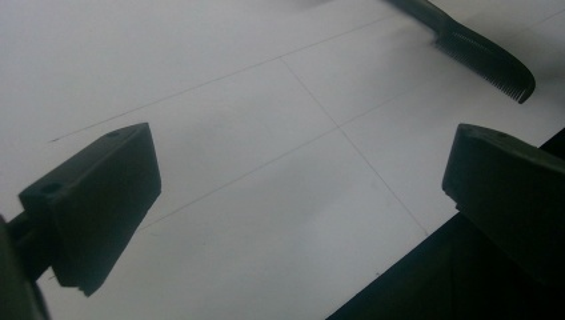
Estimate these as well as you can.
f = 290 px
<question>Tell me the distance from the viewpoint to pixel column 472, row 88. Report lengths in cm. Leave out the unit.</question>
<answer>28.7</answer>
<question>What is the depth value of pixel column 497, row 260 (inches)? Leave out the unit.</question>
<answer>8.0</answer>
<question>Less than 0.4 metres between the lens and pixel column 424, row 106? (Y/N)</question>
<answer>Y.</answer>
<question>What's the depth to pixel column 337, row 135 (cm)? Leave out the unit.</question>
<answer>23.8</answer>
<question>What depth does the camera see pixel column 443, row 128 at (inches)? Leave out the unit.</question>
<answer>10.1</answer>
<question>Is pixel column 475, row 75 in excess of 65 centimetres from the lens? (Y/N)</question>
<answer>N.</answer>
